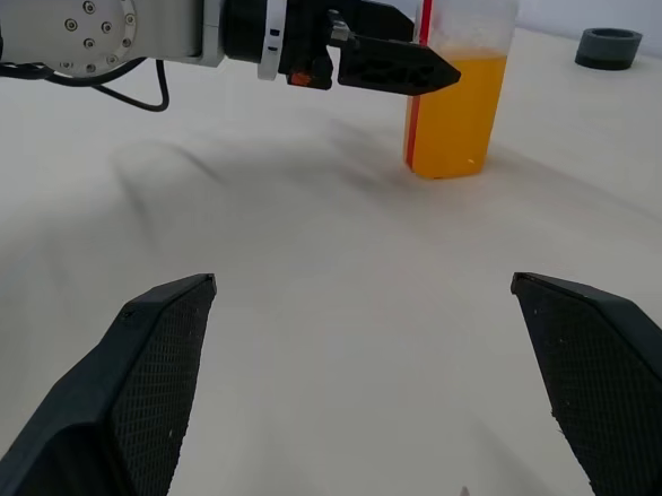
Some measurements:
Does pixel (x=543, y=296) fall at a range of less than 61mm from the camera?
no
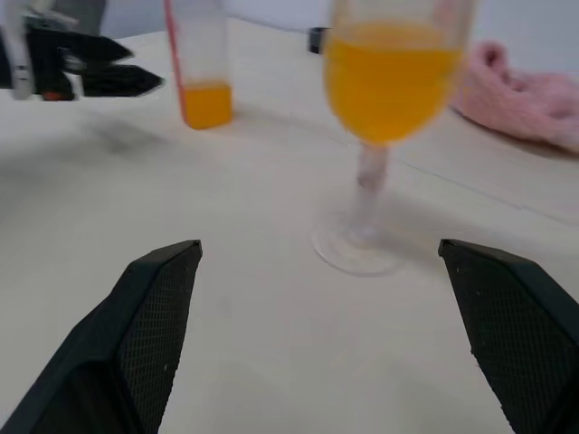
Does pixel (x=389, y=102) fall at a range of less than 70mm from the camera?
no
